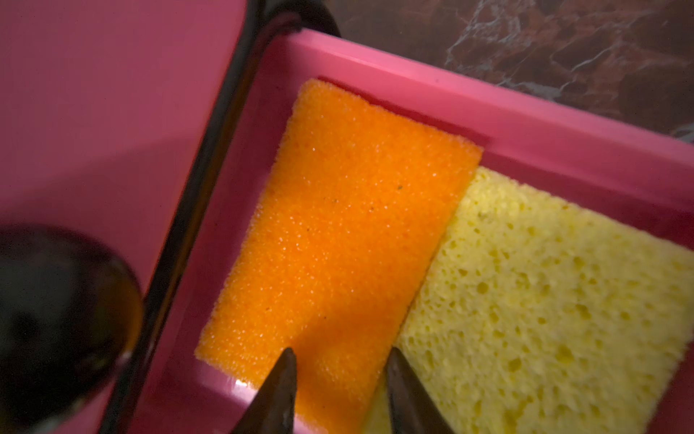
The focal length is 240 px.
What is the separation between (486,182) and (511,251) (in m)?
0.03

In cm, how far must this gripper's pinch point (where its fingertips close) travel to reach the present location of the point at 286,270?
3.8

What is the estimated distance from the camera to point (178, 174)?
0.202ft

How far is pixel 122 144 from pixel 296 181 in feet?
0.17

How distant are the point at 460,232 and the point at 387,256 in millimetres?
28

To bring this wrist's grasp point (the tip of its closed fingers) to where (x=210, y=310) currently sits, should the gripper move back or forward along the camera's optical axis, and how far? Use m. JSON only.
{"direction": "forward", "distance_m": 0.018}

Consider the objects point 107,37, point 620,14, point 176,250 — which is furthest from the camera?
point 620,14

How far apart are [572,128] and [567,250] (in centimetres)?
3.9

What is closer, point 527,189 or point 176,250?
point 176,250

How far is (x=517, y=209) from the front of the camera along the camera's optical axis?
3.43 inches

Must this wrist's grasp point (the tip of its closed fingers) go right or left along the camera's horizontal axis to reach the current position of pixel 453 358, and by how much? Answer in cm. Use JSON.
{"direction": "right", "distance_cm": 4.1}

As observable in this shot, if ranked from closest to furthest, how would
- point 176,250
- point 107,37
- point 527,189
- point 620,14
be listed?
point 107,37 → point 176,250 → point 527,189 → point 620,14

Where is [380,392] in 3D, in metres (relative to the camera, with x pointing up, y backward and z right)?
(-0.062, -0.093, 0.016)

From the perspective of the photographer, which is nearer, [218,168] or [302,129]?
[218,168]

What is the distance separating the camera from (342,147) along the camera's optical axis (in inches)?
3.68

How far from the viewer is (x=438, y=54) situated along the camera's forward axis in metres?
0.17

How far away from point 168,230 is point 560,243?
0.405ft

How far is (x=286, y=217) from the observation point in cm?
9.6

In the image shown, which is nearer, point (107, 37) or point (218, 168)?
point (107, 37)

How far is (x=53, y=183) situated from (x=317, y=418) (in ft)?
0.33

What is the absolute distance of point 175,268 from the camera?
0.224 ft

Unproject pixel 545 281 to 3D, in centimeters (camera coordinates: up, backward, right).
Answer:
(-2.0, -8.5, 7.2)

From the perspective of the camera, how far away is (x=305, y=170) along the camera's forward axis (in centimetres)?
9.5

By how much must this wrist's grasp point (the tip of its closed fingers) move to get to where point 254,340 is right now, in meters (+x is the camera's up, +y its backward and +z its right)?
(0.006, 0.000, -0.034)

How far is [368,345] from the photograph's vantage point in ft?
0.30

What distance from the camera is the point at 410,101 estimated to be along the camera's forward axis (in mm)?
87

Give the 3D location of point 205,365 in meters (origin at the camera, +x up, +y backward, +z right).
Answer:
(-0.064, -0.115, -0.063)
